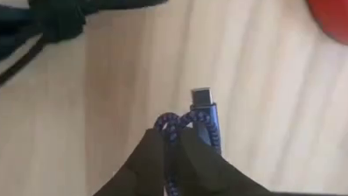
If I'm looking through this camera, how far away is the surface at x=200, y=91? approximately 4 in
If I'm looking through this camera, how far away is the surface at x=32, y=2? approximately 4 in
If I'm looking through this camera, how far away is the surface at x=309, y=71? approximately 8 in
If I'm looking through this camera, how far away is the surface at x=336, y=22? approximately 7 in
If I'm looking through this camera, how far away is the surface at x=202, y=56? approximately 6 in
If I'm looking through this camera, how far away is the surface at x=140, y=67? approximately 6 in
